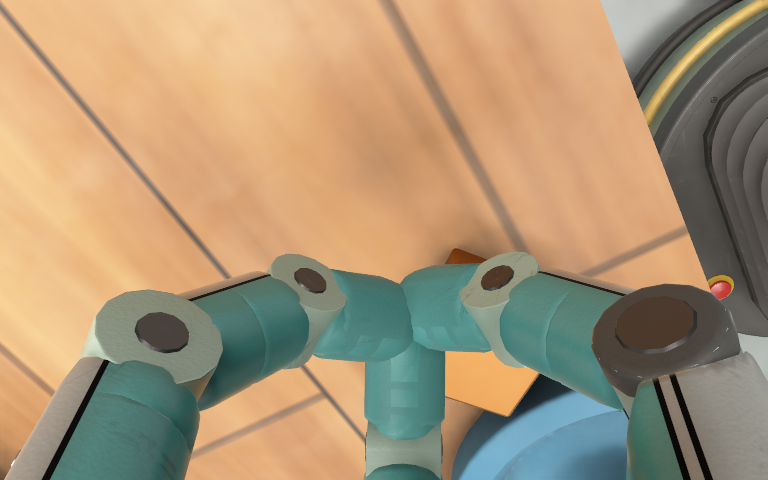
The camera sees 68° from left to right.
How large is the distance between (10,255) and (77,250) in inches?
1.10

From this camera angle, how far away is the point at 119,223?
223 mm

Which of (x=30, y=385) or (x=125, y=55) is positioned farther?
(x=30, y=385)

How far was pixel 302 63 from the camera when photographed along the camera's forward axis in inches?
7.65

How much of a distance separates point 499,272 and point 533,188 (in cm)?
11.7

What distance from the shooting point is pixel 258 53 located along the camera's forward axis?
0.193 meters

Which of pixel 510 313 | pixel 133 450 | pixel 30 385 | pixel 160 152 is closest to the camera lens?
pixel 133 450

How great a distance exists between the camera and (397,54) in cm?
19.3

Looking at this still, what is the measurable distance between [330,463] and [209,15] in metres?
0.214

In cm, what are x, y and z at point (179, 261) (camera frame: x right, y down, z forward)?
(-8.3, 0.9, 23.1)

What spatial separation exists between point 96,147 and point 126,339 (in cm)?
15.9

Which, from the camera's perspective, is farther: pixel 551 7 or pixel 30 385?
pixel 30 385

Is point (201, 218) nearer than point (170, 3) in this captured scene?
No

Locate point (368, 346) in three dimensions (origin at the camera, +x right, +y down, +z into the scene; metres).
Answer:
(-0.003, 0.021, 0.114)

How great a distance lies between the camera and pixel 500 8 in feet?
0.610

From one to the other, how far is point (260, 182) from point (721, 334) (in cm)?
17.3

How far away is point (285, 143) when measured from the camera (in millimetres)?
208

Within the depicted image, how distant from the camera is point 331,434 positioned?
0.909 feet

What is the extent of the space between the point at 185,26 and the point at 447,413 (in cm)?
19.9

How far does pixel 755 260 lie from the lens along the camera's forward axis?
2.601 ft

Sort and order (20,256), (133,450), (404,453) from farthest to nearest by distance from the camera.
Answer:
(20,256) > (404,453) > (133,450)

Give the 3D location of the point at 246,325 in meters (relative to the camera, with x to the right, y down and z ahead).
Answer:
(-0.022, 0.013, 0.089)

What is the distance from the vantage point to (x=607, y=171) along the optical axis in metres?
0.212
